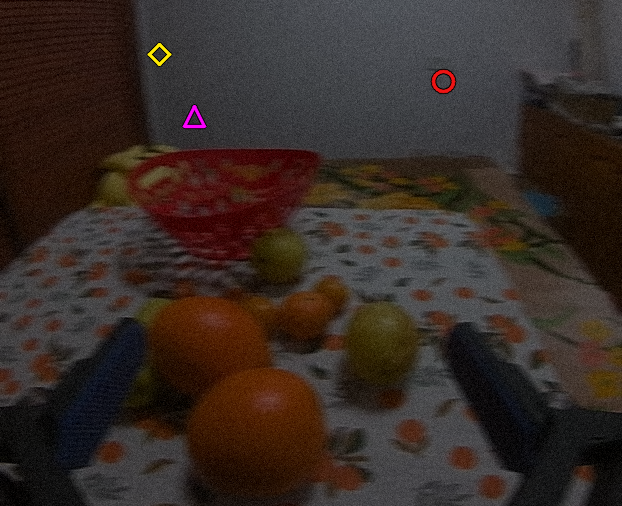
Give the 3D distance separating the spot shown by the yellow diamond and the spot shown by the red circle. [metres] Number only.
1.88
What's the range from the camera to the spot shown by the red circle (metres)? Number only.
1.94
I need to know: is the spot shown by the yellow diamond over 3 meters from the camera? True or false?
False
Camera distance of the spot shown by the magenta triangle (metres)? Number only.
2.23
